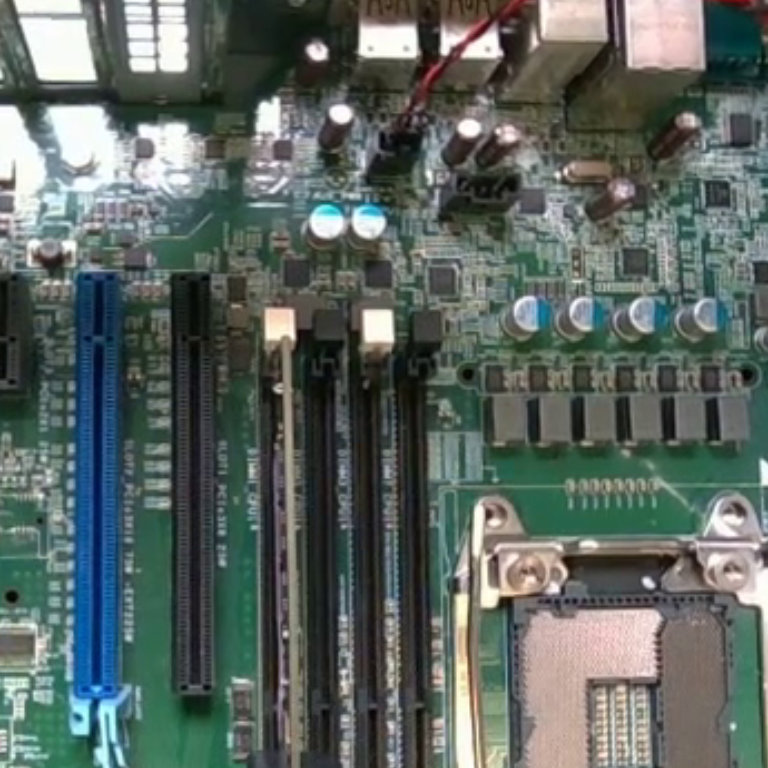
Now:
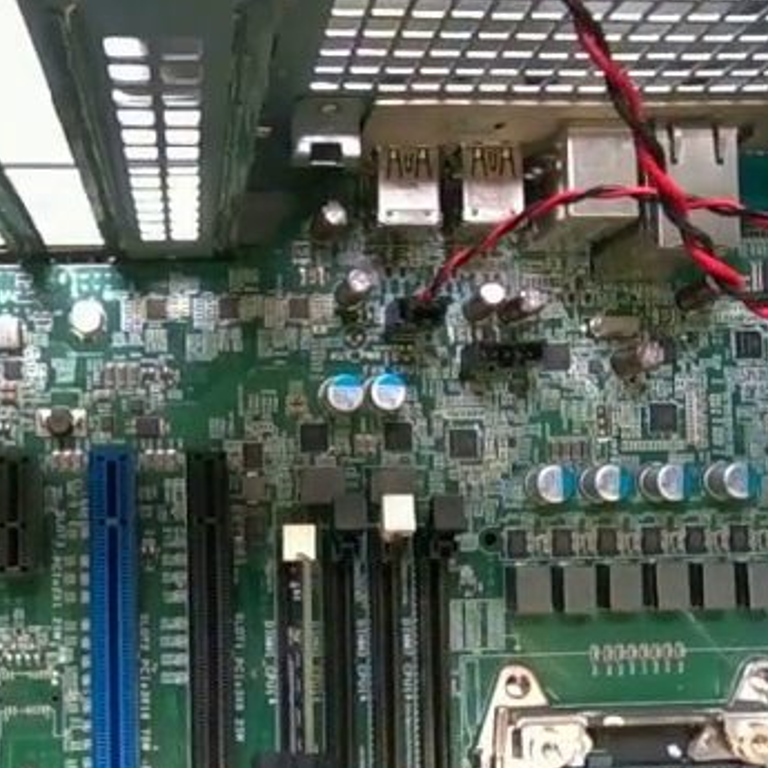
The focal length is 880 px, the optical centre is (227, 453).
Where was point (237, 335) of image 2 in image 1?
[222, 174]
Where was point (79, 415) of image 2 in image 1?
[69, 246]
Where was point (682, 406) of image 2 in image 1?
[653, 251]
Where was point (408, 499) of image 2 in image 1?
[387, 315]
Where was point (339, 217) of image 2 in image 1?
[322, 54]
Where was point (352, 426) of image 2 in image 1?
[334, 262]
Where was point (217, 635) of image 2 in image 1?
[199, 457]
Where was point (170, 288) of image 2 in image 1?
[158, 129]
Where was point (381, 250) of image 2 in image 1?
[363, 98]
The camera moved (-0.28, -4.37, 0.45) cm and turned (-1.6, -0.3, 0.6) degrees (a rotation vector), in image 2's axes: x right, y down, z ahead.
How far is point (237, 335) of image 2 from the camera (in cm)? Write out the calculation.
Match in image 1: (222, 174)
Lens distortion: small
Corrected for the turn = (222, 174) rotated by (1.6, 0.3, -0.6) degrees = (224, 147)
Disparity in y = 147 - 335 = -188 px
Pixels from centre = 147 - 453 = -306 px
Depth = (focal length * move down - pixels from centre * move ahead) / disparity = (880 * (-4.37) - (-306) * 0.45) / (-188) = (-3845.6 - (-137.7)) / (-188) = -3707.9 / (-188) = 19.7 cm
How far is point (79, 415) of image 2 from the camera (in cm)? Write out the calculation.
Match in image 1: (69, 246)
Lens distortion: small
Corrected for the turn = (69, 246) rotated by (1.6, 0.3, -0.6) degrees = (70, 222)
Disparity in y = 222 - 415 = -193 px
Pixels from centre = 222 - 453 = -231 px
Depth = (focal length * move down - pixels from centre * move ahead) / disparity = (880 * (-4.37) - (-231) * 0.45) / (-193) = (-3845.6 - (-103.95)) / (-193) = -3741.65 / (-193) = 19.4 cm
